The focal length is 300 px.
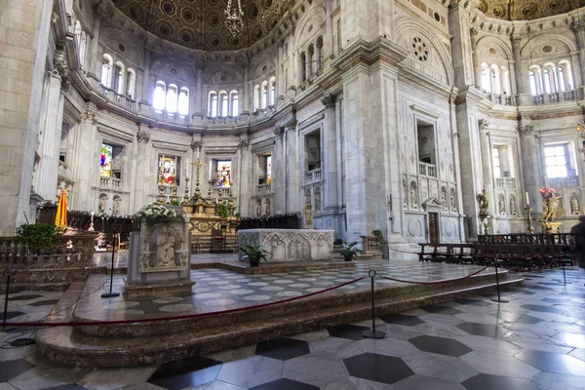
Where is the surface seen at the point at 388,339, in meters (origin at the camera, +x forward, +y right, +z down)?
(3.36, 1.07, 1.62)

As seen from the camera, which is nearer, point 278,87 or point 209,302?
point 209,302

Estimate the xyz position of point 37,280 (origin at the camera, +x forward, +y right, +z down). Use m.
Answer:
(6.33, -5.37, 1.80)

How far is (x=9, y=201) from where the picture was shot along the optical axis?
720cm

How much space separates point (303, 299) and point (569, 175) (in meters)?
25.4

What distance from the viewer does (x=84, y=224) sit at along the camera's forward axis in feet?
51.3

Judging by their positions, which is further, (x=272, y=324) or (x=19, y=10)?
(x=19, y=10)

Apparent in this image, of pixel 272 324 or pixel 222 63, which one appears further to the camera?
pixel 222 63

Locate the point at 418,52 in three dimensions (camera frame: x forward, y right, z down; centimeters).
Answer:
(1752, 736, -832)

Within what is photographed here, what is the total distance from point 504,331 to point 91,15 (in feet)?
80.0

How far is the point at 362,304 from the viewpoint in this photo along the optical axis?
4.54 metres

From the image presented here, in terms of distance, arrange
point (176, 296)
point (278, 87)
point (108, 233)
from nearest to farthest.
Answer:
1. point (176, 296)
2. point (108, 233)
3. point (278, 87)

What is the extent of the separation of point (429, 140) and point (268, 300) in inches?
662

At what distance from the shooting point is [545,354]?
291 centimetres

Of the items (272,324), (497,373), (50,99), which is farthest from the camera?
(50,99)

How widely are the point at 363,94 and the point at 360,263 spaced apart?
27.1 ft

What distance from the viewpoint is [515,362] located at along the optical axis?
2717 mm

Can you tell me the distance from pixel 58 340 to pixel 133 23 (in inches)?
966

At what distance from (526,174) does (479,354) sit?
80.0 ft

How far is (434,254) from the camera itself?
12055mm

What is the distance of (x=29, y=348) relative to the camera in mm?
3102

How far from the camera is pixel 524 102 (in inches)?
875

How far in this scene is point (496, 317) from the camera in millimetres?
4234
